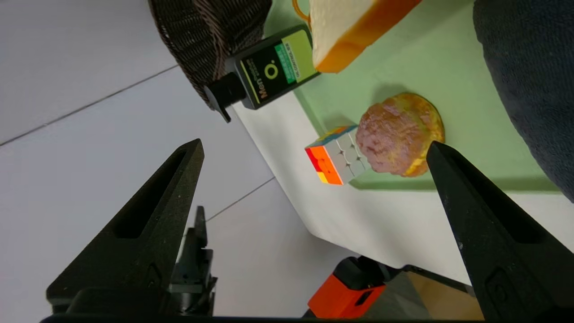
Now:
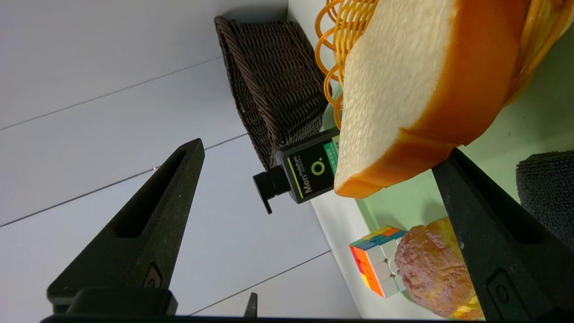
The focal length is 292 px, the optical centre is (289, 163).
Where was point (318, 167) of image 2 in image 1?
[271, 70]
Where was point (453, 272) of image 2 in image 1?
[409, 132]
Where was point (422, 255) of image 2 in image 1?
[382, 124]
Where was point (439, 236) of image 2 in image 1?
[394, 106]
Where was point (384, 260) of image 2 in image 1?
[340, 152]
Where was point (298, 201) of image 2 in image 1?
[255, 107]
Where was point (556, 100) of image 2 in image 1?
out of view
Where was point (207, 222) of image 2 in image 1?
[141, 168]
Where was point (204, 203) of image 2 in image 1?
[134, 149]
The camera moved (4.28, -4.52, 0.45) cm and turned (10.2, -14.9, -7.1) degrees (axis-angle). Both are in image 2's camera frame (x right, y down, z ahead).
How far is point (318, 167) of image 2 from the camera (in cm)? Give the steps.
In image 1: (271, 70)
Lens distortion: small
Corrected for the turn = (271, 70) rotated by (-10.2, 14.9, 7.1) degrees = (355, 127)
Shift in y = 127 − 167 = -40 px
Pixels from centre = 127 − 163 = -36 px
Depth = (focal length × move down − pixels from centre × move ahead) ÷ shift = (292 × (-4.52) − (-36) × 0.45) ÷ (-40) = (-1319.84 − (-16.2)) ÷ (-40) = -1303.64 ÷ (-40) = 32.6 cm
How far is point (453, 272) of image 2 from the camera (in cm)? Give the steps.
In image 1: (409, 132)
Lens distortion: small
Corrected for the turn = (409, 132) rotated by (-10.2, 14.9, 7.1) degrees = (511, 206)
Shift in y = 206 − 272 = -66 px
Pixels from centre = 206 − 163 = 43 px
Depth = (focal length × move down − pixels from centre × move ahead) ÷ shift = (292 × (-4.52) − 43 × 0.45) ÷ (-66) = (-1319.84 − 19.35) ÷ (-66) = -1339.19 ÷ (-66) = 20.3 cm
